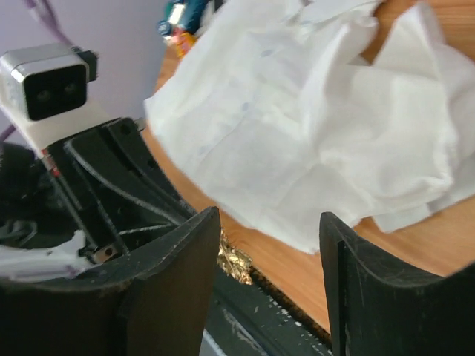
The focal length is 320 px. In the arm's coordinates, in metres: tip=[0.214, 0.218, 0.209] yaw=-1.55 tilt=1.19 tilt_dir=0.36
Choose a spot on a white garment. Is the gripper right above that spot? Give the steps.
White garment: at (304, 133)
Spot straight below the gripper: (412, 223)
Gap right in the picture ≈ -0.059 m
Gap up in the picture ≈ 0.078 m
Picture right, in the arm's axes = (cos(yaw), sin(yaw)) = (cos(-1.55), sin(-1.55)) = (0.021, -1.000)
Picture up, in the arm's axes = (-sin(yaw), cos(yaw)) = (1.000, 0.021)
Move = gap right * picture right + gap up * picture up = -0.059 * (0.021, -1.000) + 0.078 * (1.000, 0.021) = (0.077, 0.061) m
New position = tip + move = (0.214, 0.218) + (0.077, 0.061) = (0.291, 0.279) m
Length of the move = sqrt(0.077^2 + 0.061^2) = 0.098 m
Lined up (within 0.02 m)? 0.098 >= 0.02, so no
